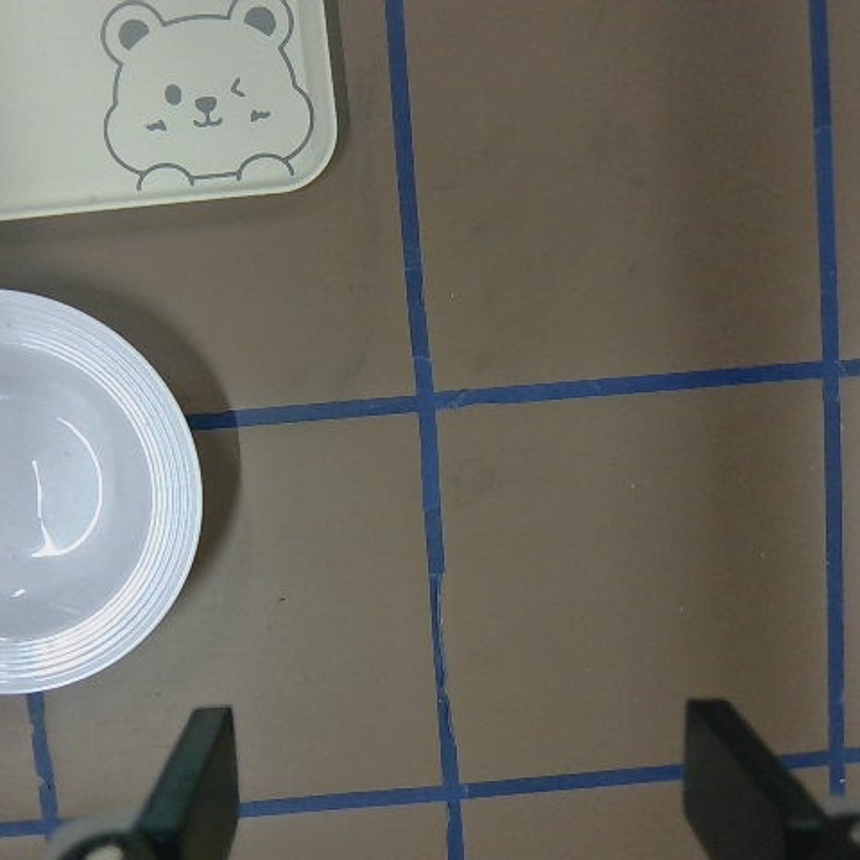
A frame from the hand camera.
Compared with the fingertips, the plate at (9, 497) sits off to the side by 23.5 cm left.
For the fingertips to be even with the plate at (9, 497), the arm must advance 31.9 cm.
